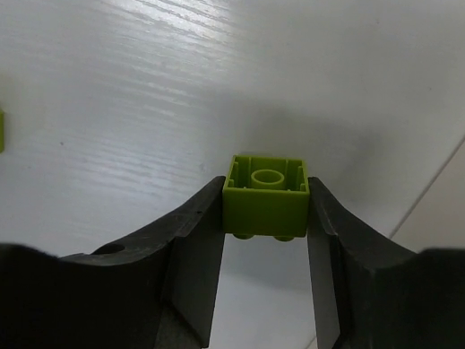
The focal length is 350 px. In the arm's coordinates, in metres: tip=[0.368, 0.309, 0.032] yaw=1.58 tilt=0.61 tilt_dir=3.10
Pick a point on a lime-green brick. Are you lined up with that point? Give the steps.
Lime-green brick: pixel (265, 191)
Going straight down, the gripper lands at: (266, 185)
Error right in the picture ≈ 0.000 m
Error up in the picture ≈ 0.007 m
Picture right, in the arm's axes = (cos(yaw), sin(yaw)) = (cos(1.58), sin(1.58)) = (-0.009, 1.000)
Picture up, in the arm's axes = (-sin(yaw), cos(yaw)) = (-1.000, -0.009)
Move = error right × picture right + error up × picture up = 0.000 × (-0.009, 1.000) + 0.007 × (-1.000, -0.009) = (-0.007, 0.000) m
Target = tip + move = (0.368, 0.309) + (-0.007, 0.000) = (0.361, 0.309) m
Length of the move = √((-0.007)² + 0.000²) = 0.007 m
Lined up (within 0.02 m)? 0.007 < 0.02, so yes
